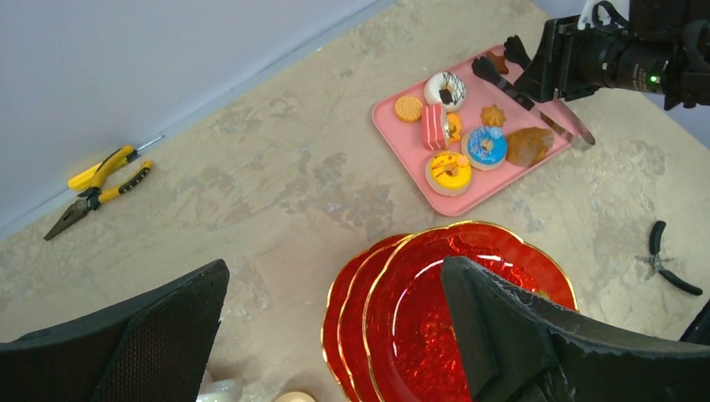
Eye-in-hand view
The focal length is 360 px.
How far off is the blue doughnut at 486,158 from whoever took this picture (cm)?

Somewhere near 54.1 cm.

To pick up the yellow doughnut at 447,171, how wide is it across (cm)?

roughly 6.7 cm

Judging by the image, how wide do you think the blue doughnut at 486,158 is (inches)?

2.4 in or so.

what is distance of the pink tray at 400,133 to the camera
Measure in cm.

Close to 57.4 cm.

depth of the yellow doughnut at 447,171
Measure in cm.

53.2 cm from the camera.

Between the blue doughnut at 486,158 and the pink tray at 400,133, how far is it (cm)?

About 13.8 cm apart.

